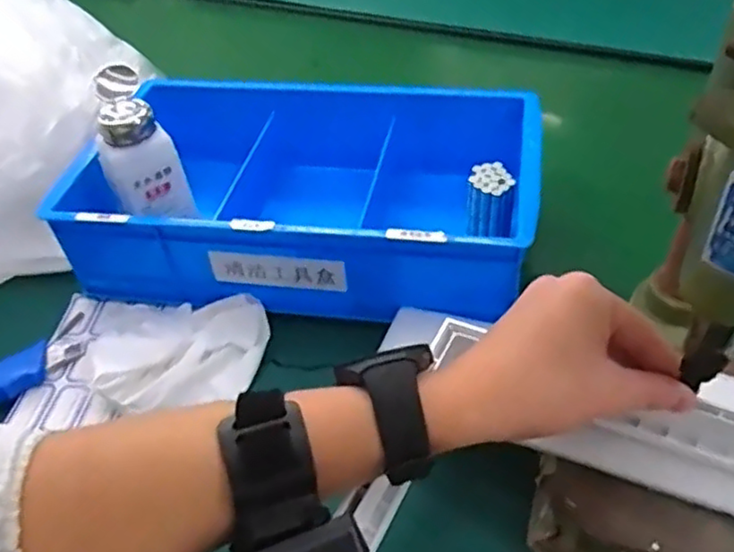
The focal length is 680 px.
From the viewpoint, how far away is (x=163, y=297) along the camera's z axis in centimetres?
53.5

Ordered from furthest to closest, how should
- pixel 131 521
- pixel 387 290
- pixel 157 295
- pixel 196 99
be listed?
pixel 196 99 > pixel 157 295 > pixel 387 290 > pixel 131 521

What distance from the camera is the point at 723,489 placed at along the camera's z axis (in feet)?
1.140

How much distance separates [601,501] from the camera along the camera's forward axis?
1.183 feet

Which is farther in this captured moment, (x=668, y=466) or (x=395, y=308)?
(x=395, y=308)

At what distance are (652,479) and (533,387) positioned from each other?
104mm

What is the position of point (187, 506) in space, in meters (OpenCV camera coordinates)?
(-0.074, 0.094, 0.278)

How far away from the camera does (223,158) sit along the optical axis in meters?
0.611

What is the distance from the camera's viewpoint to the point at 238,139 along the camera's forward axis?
606 millimetres

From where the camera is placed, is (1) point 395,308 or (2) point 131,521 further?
(1) point 395,308

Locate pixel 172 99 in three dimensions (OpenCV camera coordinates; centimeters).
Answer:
(-17.1, -15.4, 59.3)

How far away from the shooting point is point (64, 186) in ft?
1.661

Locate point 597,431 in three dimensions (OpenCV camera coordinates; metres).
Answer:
(0.125, 0.084, 0.366)

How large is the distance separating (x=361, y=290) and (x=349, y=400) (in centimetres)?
18.5

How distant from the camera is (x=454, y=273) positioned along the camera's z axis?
1.461ft

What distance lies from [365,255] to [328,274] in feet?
0.110

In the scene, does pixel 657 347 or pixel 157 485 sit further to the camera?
pixel 657 347

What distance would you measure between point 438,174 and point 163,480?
396mm

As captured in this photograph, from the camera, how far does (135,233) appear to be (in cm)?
47.9

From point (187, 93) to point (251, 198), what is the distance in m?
0.106

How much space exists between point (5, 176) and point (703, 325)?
1.614ft

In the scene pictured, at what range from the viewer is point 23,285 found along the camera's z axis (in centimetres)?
57.5

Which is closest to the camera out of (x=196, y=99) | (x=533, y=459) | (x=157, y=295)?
(x=533, y=459)
